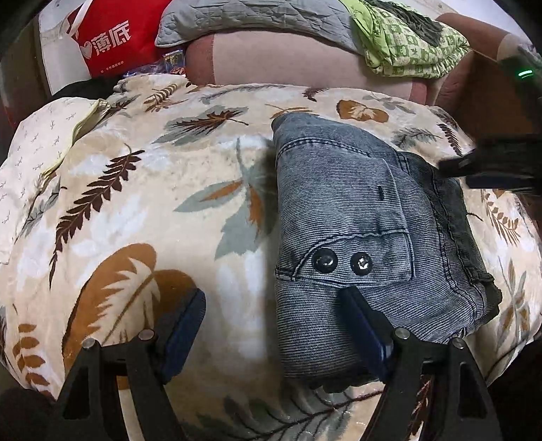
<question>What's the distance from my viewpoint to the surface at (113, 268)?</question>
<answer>144 mm</answer>
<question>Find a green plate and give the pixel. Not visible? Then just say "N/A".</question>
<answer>N/A</answer>
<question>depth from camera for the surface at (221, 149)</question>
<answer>247 mm</answer>
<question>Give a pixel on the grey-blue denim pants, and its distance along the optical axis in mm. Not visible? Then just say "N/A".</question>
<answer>(371, 224), 124 mm</answer>
